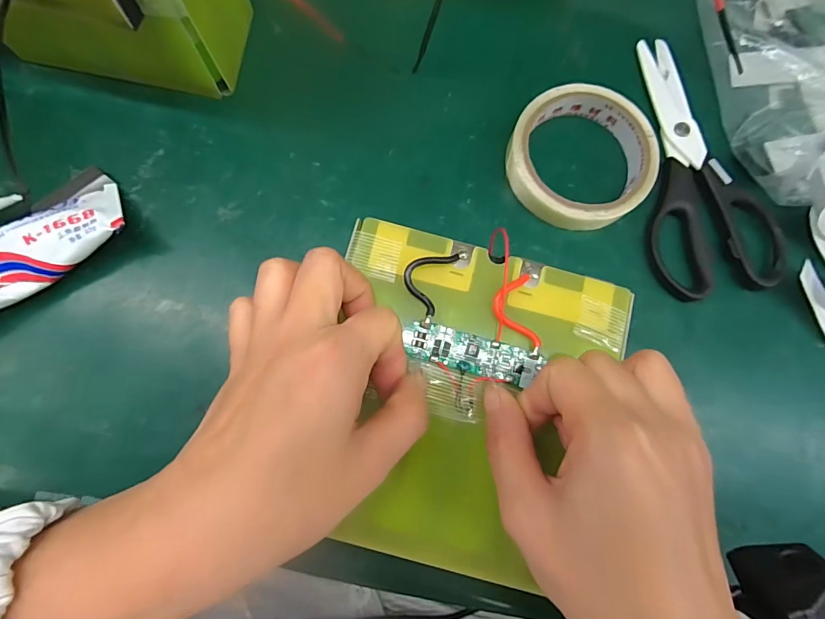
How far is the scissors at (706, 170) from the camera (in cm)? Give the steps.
Edges: (660, 38), (690, 301)
Physical span parallel to the image plane: about 18.1 cm
Apparent span = sqrt((690 - 660)^2 + (301 - 38)^2) = 265 px
Focal length: about 430 px
Depth = focal length * physical span / apparent span = 430 * 18.1 / 265 = 29.4 cm
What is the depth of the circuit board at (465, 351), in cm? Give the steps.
Edges: (402, 332), (539, 371)
Physical span parallel to the image plane: about 6.5 cm
Apparent span = sqrt((539 - 402)^2 + (371 - 332)^2) = 142 px
Depth = focal length * physical span / apparent span = 430 * 6.5 / 142 = 19.7 cm
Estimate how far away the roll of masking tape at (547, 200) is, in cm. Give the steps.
Edges: (505, 156), (659, 156)
Physical span parallel to the image plane: about 10.3 cm
Apparent span = 659 - 505 = 154 px
Depth = focal length * physical span / apparent span = 430 * 10.3 / 154 = 28.8 cm
